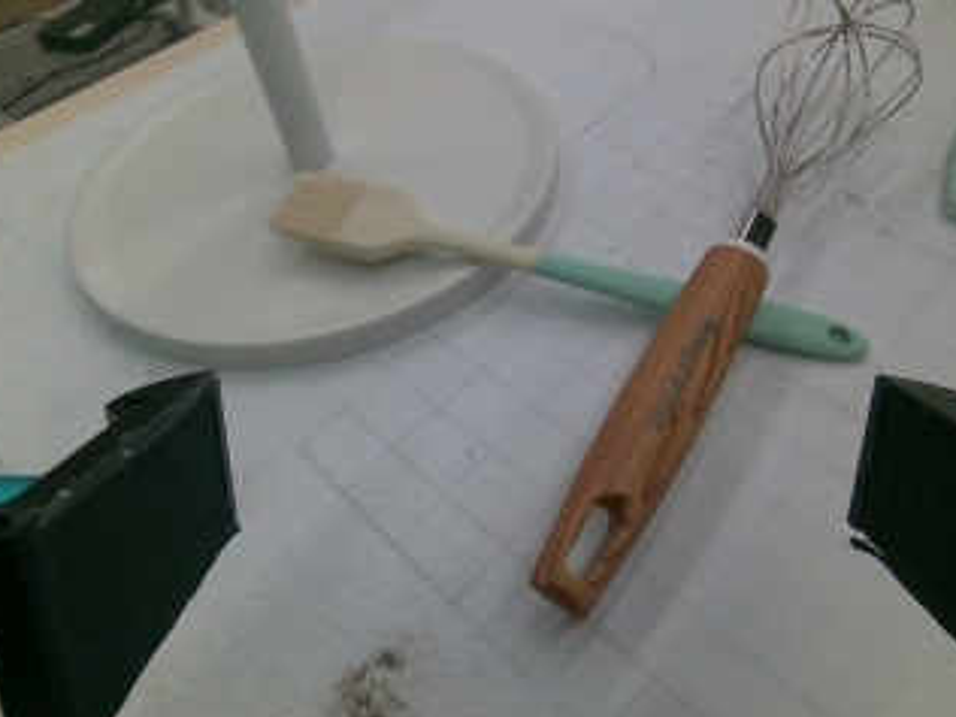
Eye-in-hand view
To touch the whisk, would the camera have to travel farther than the grained wooden handle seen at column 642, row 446 is from it?

yes

With a depth crop keeping only points closer than some threshold, which of the grained wooden handle or the whisk could be kept while the other is removed?

the grained wooden handle

In the camera image, which one lacks the other on its right side: the grained wooden handle or the whisk?

the whisk

Suppose a robot must pull the whisk, not push it, so it ends up further off-centre in the image. Which side of the whisk should the gripper hold, left or right?

right

